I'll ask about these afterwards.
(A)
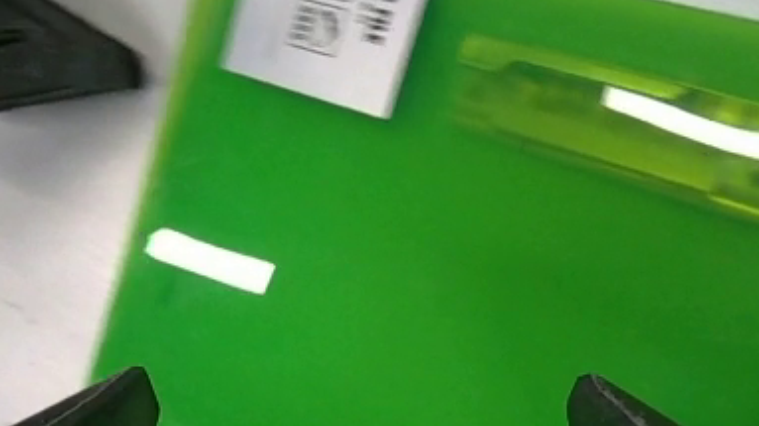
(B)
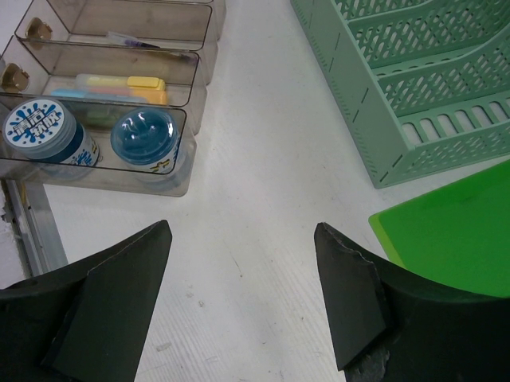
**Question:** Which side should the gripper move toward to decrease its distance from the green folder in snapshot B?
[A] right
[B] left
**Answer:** A

